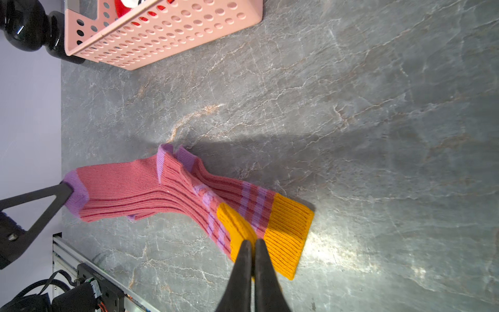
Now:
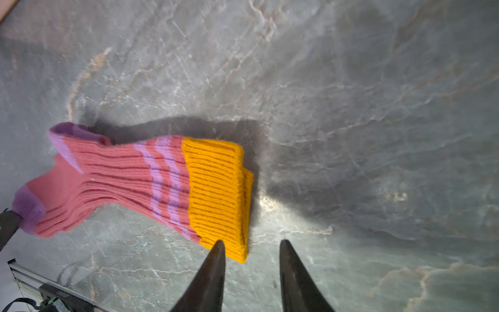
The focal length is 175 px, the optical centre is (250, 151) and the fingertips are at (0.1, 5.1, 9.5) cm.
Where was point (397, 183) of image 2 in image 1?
[424, 245]
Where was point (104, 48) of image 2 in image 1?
[218, 103]
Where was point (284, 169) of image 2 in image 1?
[338, 215]
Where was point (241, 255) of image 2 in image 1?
[291, 274]
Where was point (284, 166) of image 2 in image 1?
[339, 213]
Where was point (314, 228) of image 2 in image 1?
[356, 265]
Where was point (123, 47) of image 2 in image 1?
[233, 106]
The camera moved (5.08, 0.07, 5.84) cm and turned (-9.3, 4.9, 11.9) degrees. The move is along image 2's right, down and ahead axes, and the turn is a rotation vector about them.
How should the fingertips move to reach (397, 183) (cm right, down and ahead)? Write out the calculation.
Same point in image 1: (424, 245)
Lens distortion: small
Corrected for the turn = (424, 245) rotated by (9.3, -4.9, -11.9) degrees = (399, 175)
Parallax in y = 175 - 183 = -8 px, too small to triangulate
Depth: about 9.0 cm
Right of the camera = (x - centre x) * depth / focal length = (397 - 250) * 9.0 / 175 = 7.6 cm
Down from the camera = (y - centre y) * depth / focal length = (183 - 151) * 9.0 / 175 = 1.6 cm
Offset = (right, down, depth) - fingertips = (7.6, 1.6, 9.0) - (0.1, 5.1, 9.5) = (7.5, -3.5, -0.5) cm
Is that point where the fingertips would close? no
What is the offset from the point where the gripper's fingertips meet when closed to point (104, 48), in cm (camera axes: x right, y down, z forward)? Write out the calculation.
Same point in image 1: (218, 103)
Lens distortion: small
Corrected for the turn = (218, 103) rotated by (9.3, -4.9, -11.9) degrees = (187, 80)
Parallax in x = 187 - 104 = 83 px
Pixels from centre = 187 - 250 = -63 px
Depth = (focal length * move right - pixels from centre * move ahead) / parallax = (175 * 5.08 - (-63) * 5.84) / 83 = (889 - (-367.92)) / 83 = 1256.92 / 83 = 15.1 cm
Right of the camera: about -12.7 cm
Down from the camera: about -8.3 cm
Offset = (right, down, depth) - fingertips = (-12.7, -8.3, 15.1) - (0.1, 5.1, 9.5) = (-12.8, -13.4, 5.6) cm
Is that point where the fingertips would close? no
